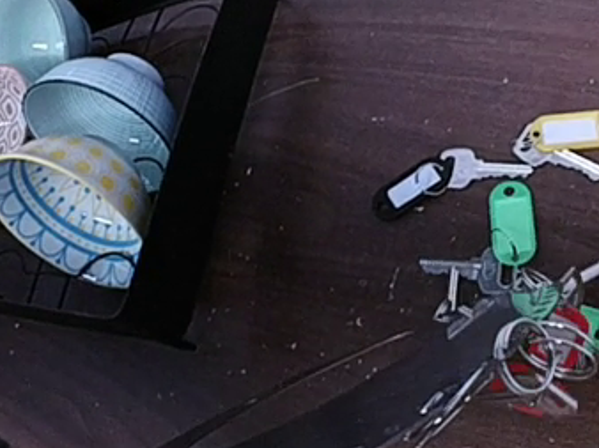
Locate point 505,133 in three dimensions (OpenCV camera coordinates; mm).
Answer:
(114, -50, 318)

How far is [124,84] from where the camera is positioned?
13.26 inches

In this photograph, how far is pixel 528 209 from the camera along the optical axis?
290 millimetres

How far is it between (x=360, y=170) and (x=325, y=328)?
0.095m

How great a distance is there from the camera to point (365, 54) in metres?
0.385

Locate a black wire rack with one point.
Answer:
(186, 119)

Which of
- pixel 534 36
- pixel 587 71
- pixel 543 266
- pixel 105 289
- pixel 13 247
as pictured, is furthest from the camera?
pixel 13 247

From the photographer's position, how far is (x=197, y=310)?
1.210 ft

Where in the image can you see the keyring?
[295,418]

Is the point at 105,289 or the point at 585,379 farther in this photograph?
the point at 105,289

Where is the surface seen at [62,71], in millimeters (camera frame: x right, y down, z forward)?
(-143, -91, 336)

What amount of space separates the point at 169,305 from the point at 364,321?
104mm

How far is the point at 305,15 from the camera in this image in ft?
1.401

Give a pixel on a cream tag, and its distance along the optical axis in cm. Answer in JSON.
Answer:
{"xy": [571, 130], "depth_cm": 29.7}

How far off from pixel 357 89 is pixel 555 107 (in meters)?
0.127

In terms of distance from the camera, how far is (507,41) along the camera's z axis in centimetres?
33.9

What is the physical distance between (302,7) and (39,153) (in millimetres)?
226

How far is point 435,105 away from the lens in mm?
346

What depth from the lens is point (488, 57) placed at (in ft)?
1.120

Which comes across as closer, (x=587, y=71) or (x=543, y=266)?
(x=543, y=266)

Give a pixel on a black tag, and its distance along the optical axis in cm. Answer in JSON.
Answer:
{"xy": [410, 190], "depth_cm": 32.7}
